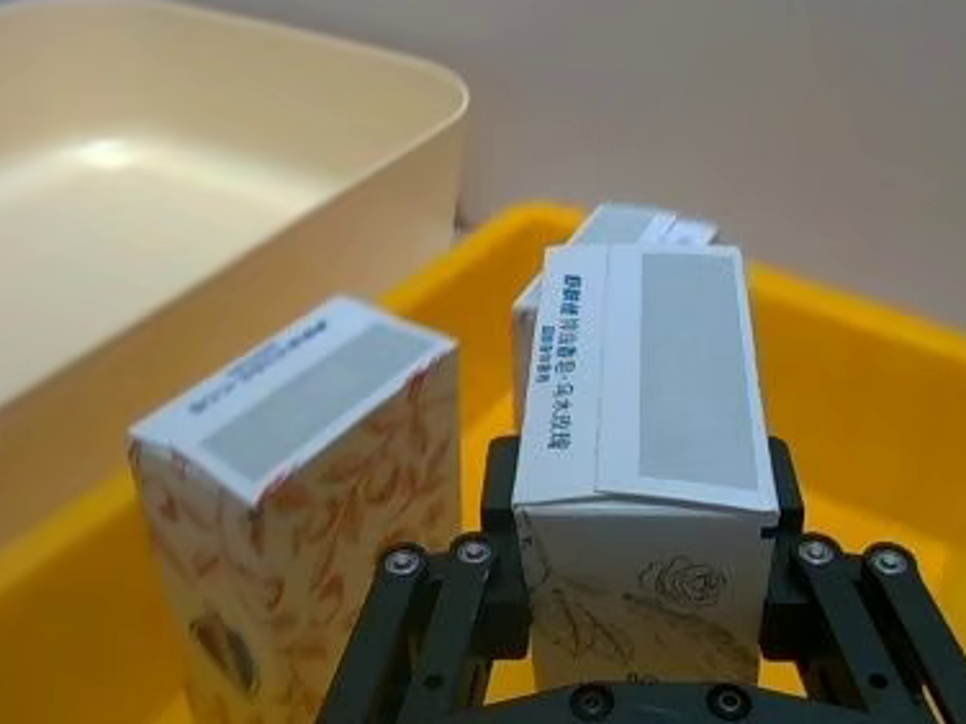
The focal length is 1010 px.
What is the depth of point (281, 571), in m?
0.188
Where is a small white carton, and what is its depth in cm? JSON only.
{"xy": [643, 473], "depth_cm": 14.2}
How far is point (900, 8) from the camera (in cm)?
35.4
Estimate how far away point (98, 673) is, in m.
0.223
